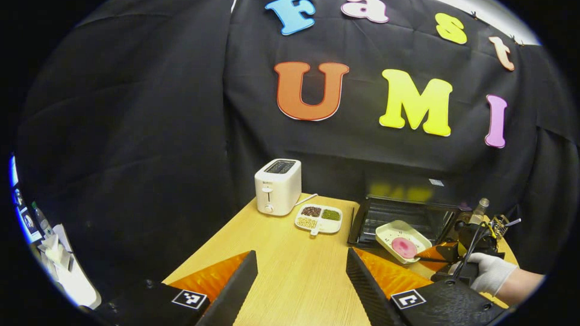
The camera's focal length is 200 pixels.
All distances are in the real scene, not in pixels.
spatial distance the spot at pixel (x=358, y=119) to the spot at pixel (x=410, y=234): 21 in.
nearer of the spot at pixel (x=182, y=183) and the spot at pixel (x=410, y=234): The spot at pixel (x=410, y=234).
the spot at pixel (x=358, y=119) or the spot at pixel (x=268, y=196) farther away: The spot at pixel (x=358, y=119).
the spot at pixel (x=324, y=134) distance from viewpoint: 31 in.
the spot at pixel (x=410, y=83) distance to camera: 25 in.
